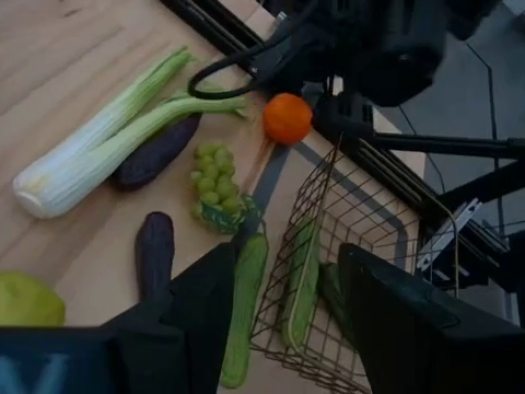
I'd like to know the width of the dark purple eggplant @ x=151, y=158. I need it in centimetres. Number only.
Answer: 3.2
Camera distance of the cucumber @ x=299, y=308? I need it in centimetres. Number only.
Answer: 40.7
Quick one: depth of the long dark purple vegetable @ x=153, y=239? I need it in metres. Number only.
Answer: 0.354
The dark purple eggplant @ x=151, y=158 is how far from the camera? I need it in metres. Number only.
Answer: 0.391
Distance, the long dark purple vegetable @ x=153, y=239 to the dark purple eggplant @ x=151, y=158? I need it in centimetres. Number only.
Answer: 9.4
